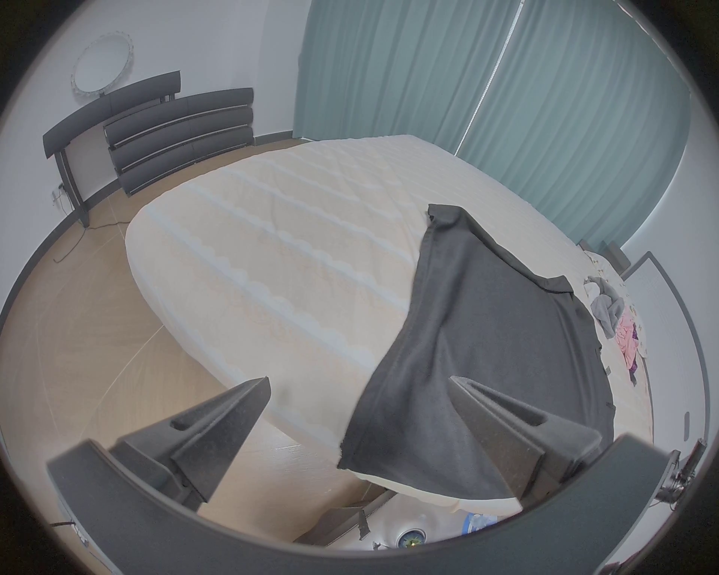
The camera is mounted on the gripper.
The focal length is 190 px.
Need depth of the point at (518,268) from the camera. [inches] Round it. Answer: About 13 inches
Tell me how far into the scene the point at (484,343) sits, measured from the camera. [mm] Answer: About 198 millimeters
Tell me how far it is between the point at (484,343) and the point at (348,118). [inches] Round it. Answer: About 82 inches
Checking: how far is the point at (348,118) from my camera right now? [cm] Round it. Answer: About 146 centimeters
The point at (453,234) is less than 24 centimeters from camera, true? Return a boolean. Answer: False
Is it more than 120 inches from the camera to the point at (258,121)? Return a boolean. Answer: False
